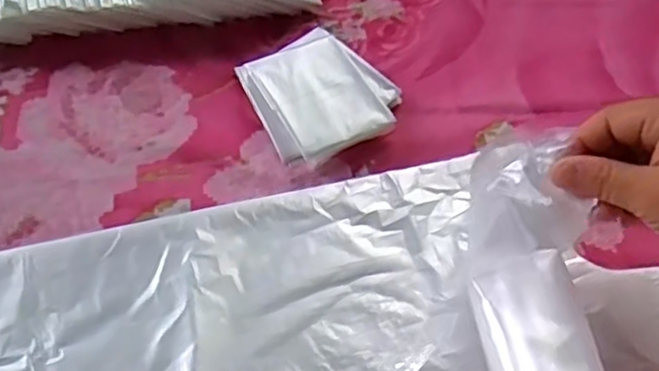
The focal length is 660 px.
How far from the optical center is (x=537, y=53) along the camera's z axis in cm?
45.4

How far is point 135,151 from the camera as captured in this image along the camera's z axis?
1.310 ft

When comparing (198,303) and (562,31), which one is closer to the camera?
(198,303)

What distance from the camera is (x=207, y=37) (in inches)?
17.97

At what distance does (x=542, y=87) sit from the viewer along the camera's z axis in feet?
1.423

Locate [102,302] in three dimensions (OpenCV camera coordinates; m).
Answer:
(-0.118, 0.061, 0.340)

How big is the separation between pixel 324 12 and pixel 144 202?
0.195 m

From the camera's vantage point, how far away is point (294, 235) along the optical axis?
366mm

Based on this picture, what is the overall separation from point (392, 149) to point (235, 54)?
0.433 feet

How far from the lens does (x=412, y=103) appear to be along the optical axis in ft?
1.399

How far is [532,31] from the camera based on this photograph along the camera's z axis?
0.468 metres

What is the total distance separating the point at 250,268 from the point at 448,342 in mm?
110

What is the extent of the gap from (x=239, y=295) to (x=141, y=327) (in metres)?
0.052

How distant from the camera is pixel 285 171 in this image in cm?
39.1

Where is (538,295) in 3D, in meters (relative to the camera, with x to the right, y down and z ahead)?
(0.092, 0.048, 0.287)

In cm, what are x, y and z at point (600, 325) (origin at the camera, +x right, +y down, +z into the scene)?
(13.7, 7.1, 33.3)

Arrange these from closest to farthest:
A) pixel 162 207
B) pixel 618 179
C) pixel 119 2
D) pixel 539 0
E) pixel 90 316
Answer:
pixel 618 179, pixel 90 316, pixel 162 207, pixel 119 2, pixel 539 0

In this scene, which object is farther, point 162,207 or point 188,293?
point 162,207

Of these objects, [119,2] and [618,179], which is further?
[119,2]

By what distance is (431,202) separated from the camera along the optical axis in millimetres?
382

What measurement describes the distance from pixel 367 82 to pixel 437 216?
0.330ft

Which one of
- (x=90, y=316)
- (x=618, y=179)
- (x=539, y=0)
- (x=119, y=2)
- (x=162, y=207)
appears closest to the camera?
(x=618, y=179)

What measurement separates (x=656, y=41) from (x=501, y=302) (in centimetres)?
27.2
